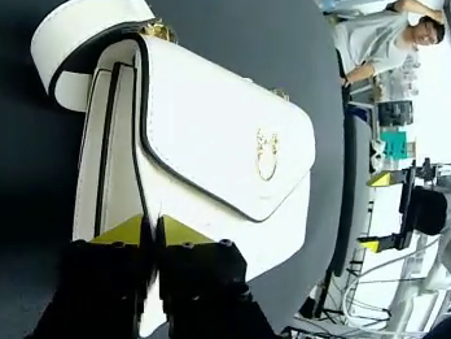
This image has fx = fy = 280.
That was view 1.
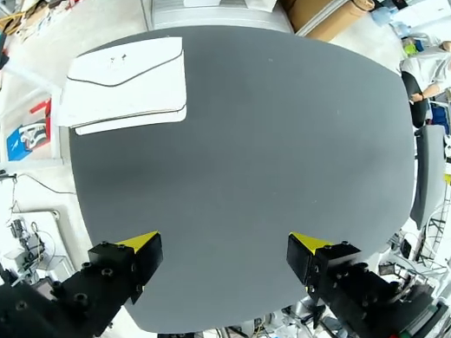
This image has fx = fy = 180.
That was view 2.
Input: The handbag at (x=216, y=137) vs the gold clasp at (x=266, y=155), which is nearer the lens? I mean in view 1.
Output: the handbag
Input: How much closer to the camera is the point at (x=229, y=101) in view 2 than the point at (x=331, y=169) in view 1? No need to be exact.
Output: 28 centimeters
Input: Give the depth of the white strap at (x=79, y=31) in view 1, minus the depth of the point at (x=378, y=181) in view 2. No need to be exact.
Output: -34 centimeters
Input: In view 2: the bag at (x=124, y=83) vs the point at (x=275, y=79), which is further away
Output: the point at (x=275, y=79)
